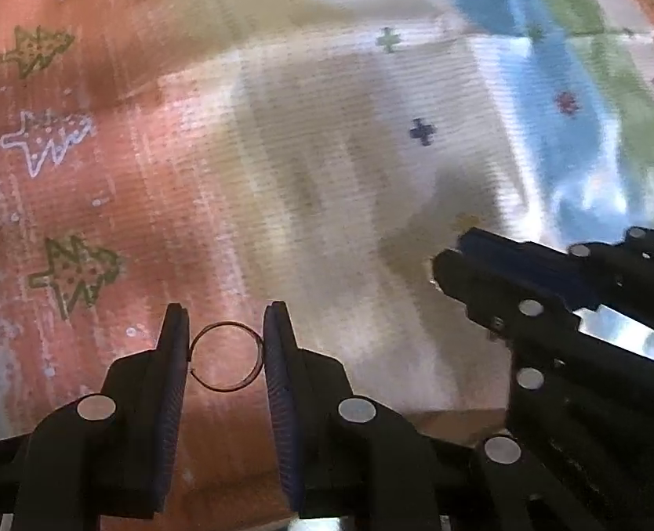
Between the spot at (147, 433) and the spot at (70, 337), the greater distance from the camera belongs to the spot at (70, 337).
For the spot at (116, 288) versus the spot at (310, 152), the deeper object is the spot at (310, 152).
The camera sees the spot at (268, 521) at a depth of 13.2 cm.
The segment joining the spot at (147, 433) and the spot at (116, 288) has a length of 13.0 cm.
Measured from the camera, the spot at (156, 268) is 19.9 cm away.
